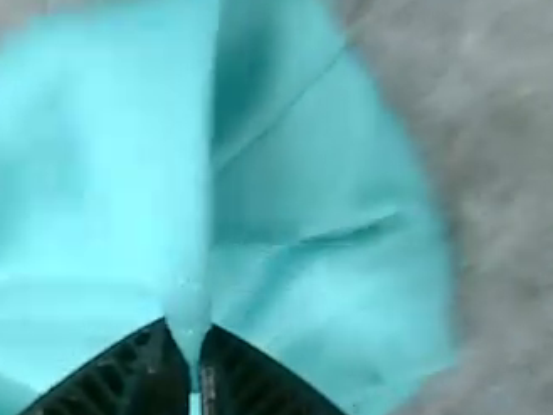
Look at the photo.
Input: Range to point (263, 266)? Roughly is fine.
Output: 0.15 m
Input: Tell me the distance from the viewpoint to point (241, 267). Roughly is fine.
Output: 0.15 m
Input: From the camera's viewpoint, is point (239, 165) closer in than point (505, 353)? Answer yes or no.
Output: yes
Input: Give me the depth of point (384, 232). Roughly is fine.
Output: 0.15 m
